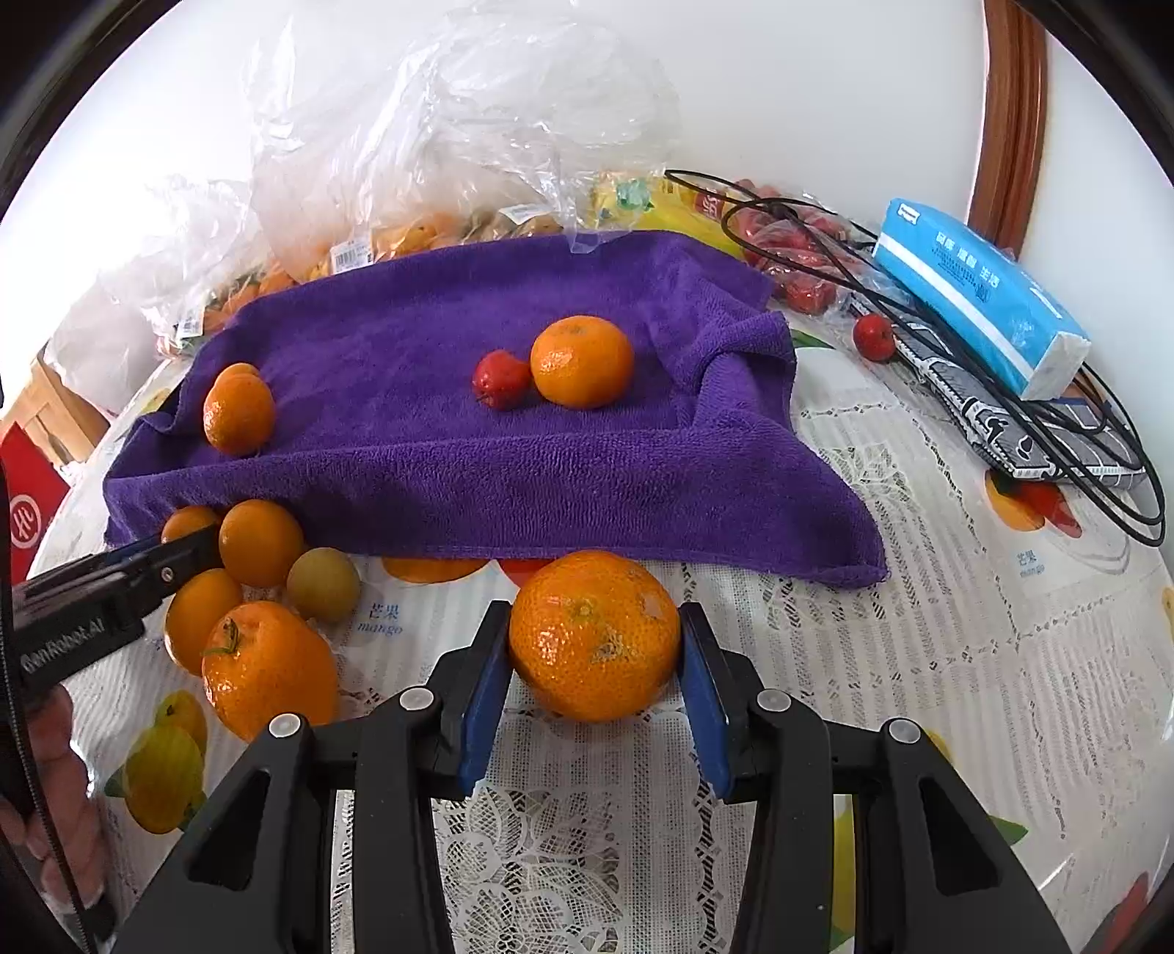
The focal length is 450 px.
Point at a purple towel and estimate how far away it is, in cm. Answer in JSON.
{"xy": [385, 455], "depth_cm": 12.6}
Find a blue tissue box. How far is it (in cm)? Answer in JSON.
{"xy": [943, 243], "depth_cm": 18.4}
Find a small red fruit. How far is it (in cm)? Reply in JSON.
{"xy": [499, 376], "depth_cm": 17.4}
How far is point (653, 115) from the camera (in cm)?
18.4
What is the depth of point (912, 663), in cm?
10.7
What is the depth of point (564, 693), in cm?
9.4
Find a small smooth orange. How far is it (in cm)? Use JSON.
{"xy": [263, 541], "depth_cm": 12.4}
